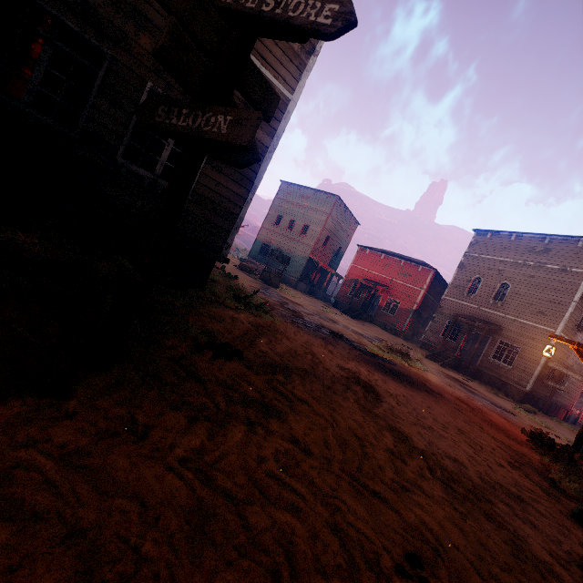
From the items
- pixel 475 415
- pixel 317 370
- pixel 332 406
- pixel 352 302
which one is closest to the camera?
pixel 332 406

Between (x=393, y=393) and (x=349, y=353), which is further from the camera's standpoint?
(x=349, y=353)

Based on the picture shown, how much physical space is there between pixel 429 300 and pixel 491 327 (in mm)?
8571

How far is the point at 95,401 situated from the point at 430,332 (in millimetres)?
26028

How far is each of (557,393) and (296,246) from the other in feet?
82.2

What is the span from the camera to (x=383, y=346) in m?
13.3

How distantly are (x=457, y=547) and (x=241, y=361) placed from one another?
9.10ft

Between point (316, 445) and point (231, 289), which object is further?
point (231, 289)

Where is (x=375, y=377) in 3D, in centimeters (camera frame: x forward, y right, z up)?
(684, 198, -202)

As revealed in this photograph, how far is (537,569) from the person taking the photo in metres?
2.43

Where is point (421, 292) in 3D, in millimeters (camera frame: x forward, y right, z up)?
(25984, 11571, -122)

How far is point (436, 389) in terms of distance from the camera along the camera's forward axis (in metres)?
9.42

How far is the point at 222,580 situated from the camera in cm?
129

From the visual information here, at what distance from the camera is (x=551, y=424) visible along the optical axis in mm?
15109

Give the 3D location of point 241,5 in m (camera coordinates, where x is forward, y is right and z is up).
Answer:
(2.15, -0.37, 2.10)

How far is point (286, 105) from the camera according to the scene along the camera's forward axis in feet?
22.2

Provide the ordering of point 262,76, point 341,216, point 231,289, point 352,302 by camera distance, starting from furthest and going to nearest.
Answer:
1. point 341,216
2. point 352,302
3. point 231,289
4. point 262,76

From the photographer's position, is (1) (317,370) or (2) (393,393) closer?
(1) (317,370)

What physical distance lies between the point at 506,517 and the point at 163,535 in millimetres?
3547

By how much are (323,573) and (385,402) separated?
4035mm

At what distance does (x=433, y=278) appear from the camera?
26.5m

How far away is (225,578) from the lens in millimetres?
1298

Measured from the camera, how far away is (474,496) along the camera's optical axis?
3209mm
